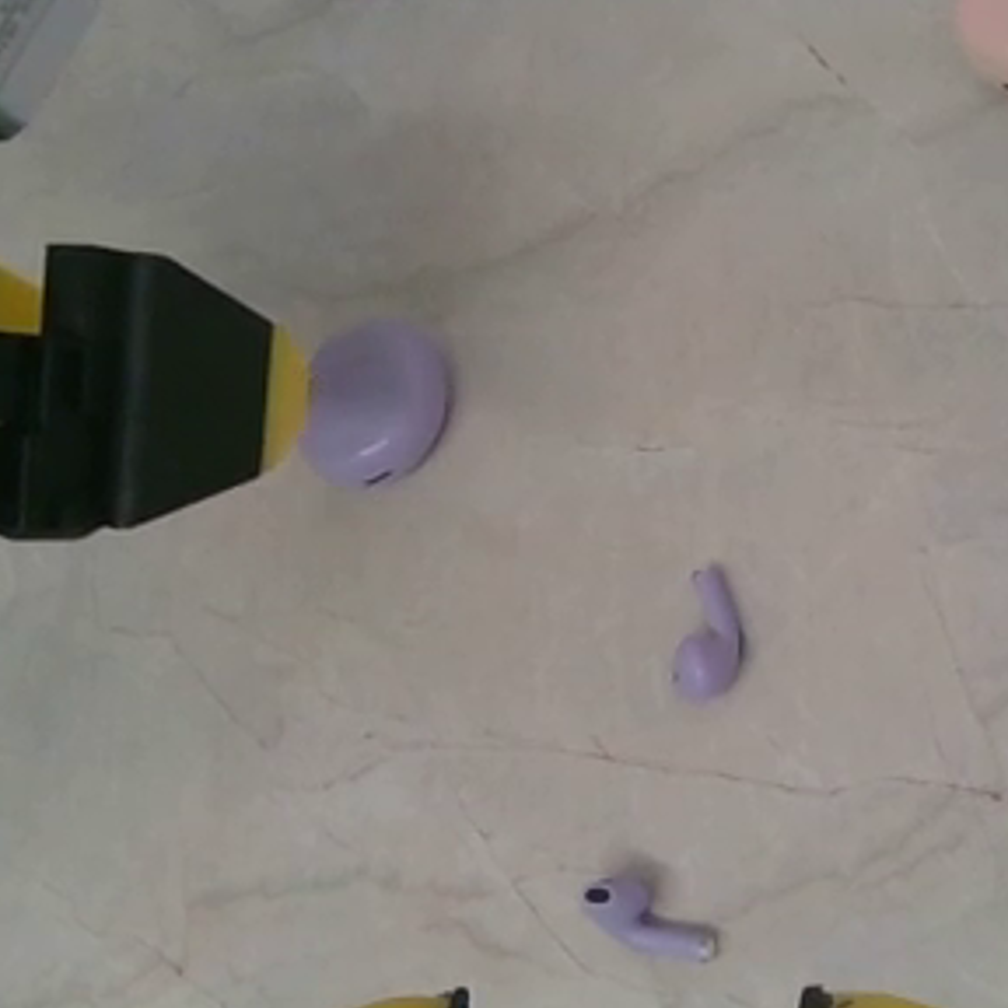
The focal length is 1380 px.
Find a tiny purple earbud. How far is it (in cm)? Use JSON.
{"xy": [614, 901], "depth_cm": 31.3}
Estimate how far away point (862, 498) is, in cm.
32.5
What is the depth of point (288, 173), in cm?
46.4
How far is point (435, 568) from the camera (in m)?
0.38
